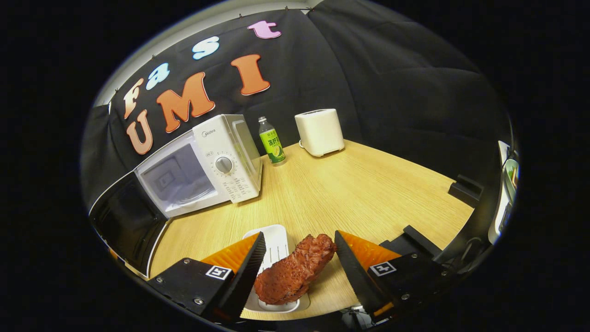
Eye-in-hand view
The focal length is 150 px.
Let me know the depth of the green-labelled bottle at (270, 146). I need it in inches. That's 20.7 in.
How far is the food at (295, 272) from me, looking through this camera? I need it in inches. The food at (295, 272) sits about 3.9 in away.
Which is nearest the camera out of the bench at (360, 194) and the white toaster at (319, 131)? The bench is closer to the camera.
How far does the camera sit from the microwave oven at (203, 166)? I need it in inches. The microwave oven at (203, 166) sits about 12.8 in away.
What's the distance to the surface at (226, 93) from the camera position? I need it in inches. It's roughly 24.0 in from the lens.
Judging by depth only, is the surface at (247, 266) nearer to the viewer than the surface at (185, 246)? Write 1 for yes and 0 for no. 1
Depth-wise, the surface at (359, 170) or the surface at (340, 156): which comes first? The surface at (359, 170) is the nearer one.
